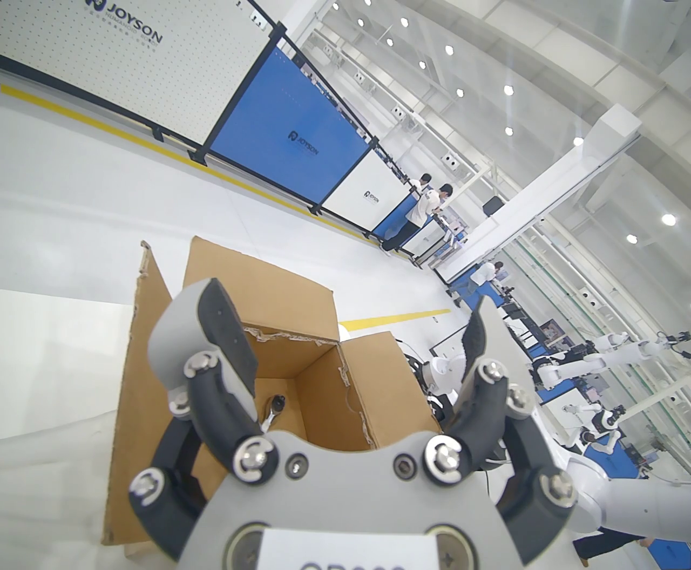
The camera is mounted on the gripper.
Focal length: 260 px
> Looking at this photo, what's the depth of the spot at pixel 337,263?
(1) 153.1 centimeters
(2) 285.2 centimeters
2
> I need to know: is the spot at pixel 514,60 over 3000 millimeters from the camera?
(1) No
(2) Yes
2
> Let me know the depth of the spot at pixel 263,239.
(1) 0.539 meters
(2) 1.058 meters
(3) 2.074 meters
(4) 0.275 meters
3
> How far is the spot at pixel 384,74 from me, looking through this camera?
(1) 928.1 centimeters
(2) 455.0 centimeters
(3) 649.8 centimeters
3
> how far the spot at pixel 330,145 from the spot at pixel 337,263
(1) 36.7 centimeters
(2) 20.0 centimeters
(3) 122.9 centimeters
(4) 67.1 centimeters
3
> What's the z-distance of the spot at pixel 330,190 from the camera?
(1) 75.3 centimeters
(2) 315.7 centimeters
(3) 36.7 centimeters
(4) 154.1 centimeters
2
